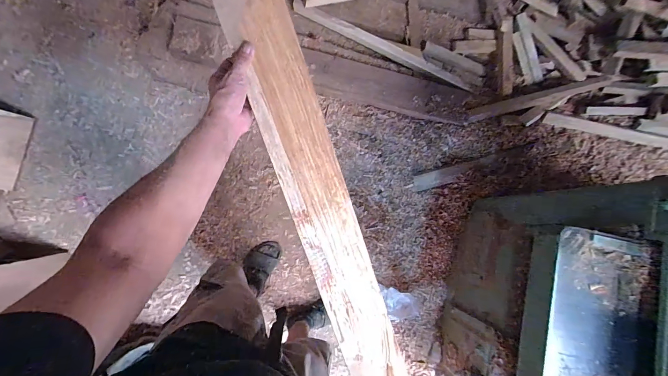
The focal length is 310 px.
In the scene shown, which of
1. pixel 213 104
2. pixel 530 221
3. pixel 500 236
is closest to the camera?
pixel 213 104

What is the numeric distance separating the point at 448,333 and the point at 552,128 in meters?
0.940

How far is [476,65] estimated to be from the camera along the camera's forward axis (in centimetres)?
136.4

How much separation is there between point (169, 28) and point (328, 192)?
108.8 cm

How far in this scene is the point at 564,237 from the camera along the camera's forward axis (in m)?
0.644

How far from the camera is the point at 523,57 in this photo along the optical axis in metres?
1.326

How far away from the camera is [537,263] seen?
0.680m

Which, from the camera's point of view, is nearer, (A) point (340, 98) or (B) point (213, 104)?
(B) point (213, 104)

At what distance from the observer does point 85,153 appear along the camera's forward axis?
1.188 meters

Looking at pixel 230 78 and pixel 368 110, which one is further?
pixel 368 110

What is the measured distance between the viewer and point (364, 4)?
1.288 metres

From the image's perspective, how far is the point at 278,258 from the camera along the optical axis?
1266 mm

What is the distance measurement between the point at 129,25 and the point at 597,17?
6.098ft

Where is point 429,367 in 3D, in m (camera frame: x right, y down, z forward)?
(0.401, 0.750, 1.291)

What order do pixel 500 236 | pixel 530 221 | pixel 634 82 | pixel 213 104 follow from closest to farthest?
pixel 213 104, pixel 530 221, pixel 500 236, pixel 634 82

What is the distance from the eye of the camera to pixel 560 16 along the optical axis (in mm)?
1276

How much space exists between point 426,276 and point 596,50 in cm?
115.8

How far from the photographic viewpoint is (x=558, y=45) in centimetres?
131.0

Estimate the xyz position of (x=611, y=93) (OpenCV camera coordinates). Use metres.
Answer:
(1.145, -0.391, 1.272)

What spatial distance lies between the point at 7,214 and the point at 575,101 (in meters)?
2.267

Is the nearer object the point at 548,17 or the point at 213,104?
the point at 213,104

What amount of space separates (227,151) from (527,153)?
4.106 ft

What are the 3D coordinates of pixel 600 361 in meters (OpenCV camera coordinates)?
(0.550, 0.357, 0.635)
